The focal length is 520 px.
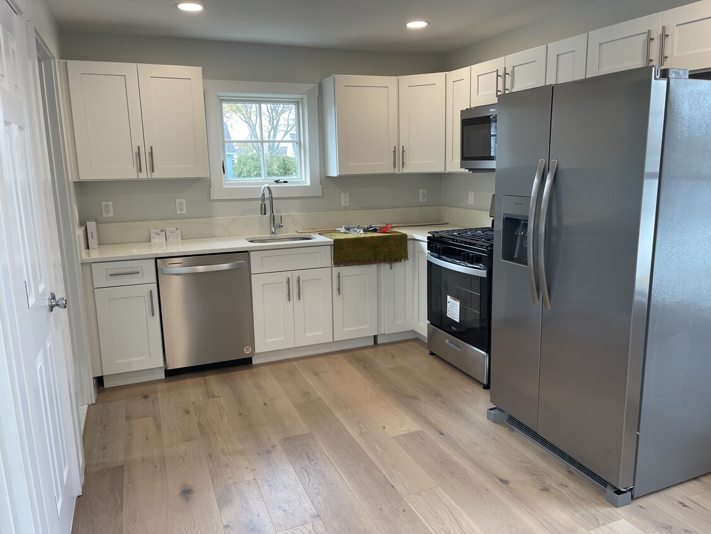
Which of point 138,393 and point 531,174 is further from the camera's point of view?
point 138,393

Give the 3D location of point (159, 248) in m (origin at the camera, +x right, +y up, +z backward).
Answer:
(-1.31, 0.12, -3.49)

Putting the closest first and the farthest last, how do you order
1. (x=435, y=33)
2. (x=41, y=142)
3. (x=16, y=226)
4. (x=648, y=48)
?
(x=16, y=226) → (x=41, y=142) → (x=648, y=48) → (x=435, y=33)

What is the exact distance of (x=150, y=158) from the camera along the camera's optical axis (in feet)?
11.6

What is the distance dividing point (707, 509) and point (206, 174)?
133 inches

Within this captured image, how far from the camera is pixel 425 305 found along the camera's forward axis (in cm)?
390

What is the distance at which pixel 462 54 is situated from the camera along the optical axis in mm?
4352

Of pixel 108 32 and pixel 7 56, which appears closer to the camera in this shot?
pixel 7 56

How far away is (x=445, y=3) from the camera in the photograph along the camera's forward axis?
3.09 m

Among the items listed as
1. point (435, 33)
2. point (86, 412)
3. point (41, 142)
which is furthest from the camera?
point (435, 33)

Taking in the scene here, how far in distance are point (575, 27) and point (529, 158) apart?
1.43m

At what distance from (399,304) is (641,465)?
2165 mm

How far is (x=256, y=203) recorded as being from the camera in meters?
4.17

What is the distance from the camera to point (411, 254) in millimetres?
4004

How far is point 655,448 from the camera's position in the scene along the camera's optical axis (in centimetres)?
215

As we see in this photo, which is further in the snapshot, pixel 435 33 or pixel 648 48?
pixel 435 33

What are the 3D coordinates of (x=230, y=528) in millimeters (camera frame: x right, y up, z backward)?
(-489, -1026, -2041)

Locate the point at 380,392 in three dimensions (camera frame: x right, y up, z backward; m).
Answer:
(0.15, -0.78, -3.25)

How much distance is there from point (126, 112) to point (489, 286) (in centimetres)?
258

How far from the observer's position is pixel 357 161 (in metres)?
4.07

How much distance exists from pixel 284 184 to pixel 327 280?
0.97 metres

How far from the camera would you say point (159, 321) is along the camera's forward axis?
341cm

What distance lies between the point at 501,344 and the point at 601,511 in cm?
89
